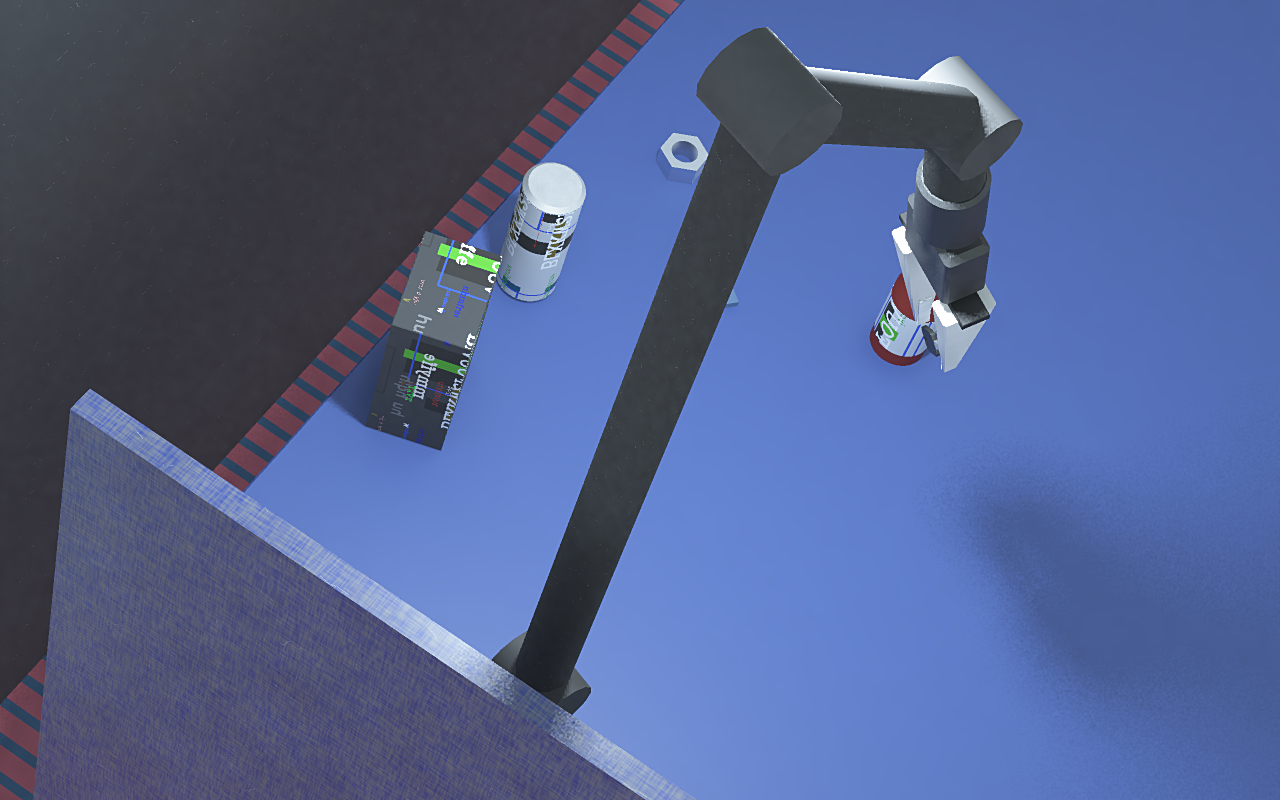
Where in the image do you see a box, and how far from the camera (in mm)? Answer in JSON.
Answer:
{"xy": [433, 340], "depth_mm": 2205}

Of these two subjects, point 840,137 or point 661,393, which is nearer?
point 840,137

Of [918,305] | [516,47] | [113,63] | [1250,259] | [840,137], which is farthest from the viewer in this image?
[516,47]

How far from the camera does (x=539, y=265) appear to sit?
7.803ft

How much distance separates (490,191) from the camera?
3677mm

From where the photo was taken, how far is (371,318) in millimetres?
3531

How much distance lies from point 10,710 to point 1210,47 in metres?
1.475

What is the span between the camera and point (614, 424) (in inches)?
68.71

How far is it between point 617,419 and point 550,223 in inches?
24.15

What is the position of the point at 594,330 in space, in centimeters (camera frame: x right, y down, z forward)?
(-3.9, -5.9, 242.6)

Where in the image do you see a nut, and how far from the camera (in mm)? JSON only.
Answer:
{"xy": [684, 149], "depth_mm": 2543}

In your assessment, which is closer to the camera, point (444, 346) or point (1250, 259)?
point (444, 346)

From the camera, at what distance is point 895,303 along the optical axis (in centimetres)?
242.3

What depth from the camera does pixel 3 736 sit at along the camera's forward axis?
3127 mm

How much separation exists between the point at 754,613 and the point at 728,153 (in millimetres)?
854

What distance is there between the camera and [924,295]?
203.3 cm

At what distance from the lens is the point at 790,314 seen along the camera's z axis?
8.137 ft

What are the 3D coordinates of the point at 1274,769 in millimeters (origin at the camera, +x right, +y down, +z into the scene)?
(520, 303, 2335)

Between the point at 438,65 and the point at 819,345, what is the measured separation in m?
0.900
